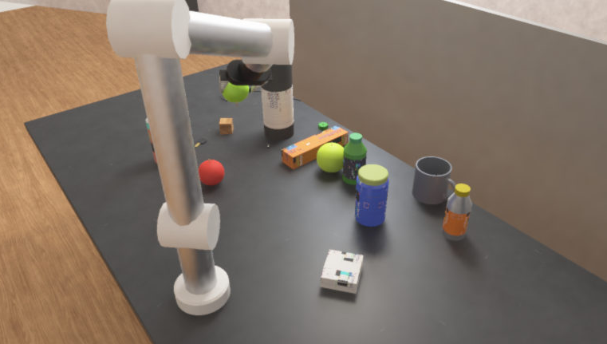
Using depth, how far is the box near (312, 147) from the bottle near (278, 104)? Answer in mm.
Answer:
157
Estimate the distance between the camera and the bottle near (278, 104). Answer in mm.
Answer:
1370
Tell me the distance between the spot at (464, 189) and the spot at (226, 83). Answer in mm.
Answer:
551
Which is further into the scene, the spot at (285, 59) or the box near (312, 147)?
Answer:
box near (312, 147)
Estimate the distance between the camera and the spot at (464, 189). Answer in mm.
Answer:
1024
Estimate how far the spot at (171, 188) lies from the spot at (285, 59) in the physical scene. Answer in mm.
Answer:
305
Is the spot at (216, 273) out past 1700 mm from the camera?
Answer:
no
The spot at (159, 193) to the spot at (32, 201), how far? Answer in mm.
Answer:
1301
